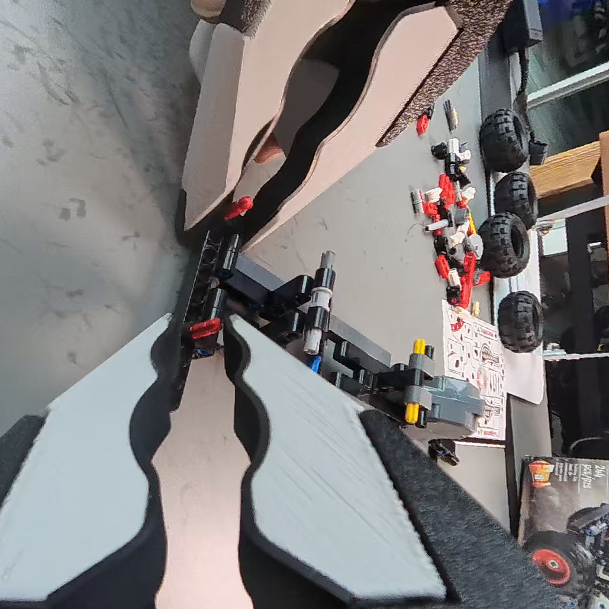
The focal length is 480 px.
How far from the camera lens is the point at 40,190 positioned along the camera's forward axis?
0.13m

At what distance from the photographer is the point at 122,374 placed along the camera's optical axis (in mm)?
99

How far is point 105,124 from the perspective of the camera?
159 mm

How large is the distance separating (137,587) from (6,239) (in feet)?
0.34

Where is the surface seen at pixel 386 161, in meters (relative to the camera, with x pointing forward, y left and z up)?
(0.339, -0.043, 0.087)

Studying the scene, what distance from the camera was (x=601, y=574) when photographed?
412mm

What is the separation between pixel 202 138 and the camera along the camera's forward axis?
160 mm

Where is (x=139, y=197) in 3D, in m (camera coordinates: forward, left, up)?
(0.165, 0.061, 0.037)

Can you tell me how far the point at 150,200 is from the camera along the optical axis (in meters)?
0.17

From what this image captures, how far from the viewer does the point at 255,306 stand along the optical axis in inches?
7.72

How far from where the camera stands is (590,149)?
253.9 cm

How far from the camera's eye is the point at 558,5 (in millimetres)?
4608

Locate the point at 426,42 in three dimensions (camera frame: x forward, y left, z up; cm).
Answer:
(17.8, -3.4, 8.2)
